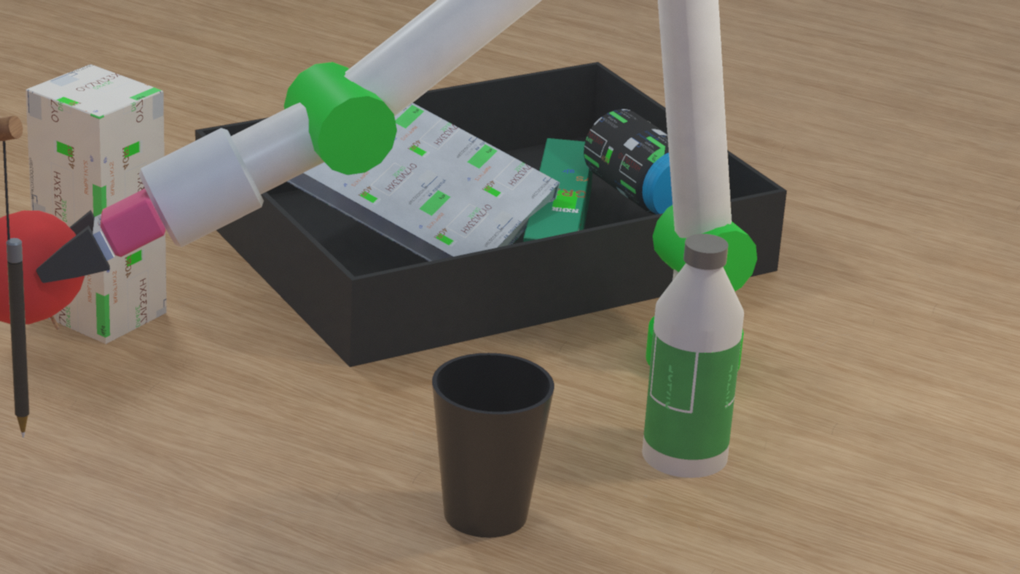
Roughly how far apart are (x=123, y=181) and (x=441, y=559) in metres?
0.41

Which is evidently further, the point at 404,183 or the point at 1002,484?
the point at 404,183

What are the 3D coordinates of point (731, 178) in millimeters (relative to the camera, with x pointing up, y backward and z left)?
(93, -2032, -188)

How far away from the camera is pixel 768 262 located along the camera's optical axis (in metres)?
2.00

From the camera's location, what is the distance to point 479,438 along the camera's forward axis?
157.8cm

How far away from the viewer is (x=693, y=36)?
169.1 centimetres

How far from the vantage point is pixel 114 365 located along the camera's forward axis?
1806 mm

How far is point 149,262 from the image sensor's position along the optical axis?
1845 mm

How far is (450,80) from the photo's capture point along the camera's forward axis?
233.3 centimetres

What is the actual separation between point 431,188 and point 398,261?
0.240 ft

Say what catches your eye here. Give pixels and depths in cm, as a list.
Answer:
- cup (489, 441): 157.8 cm
- book (437, 190): 194.4 cm

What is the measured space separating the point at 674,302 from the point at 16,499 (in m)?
0.47

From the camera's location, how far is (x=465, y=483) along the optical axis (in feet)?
5.26

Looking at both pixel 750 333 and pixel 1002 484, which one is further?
pixel 750 333

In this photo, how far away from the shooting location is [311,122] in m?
1.56

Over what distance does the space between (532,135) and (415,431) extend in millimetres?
518

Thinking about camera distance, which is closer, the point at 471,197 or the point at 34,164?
the point at 34,164

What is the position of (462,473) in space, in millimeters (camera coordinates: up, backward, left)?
(-125, -1600, 32)
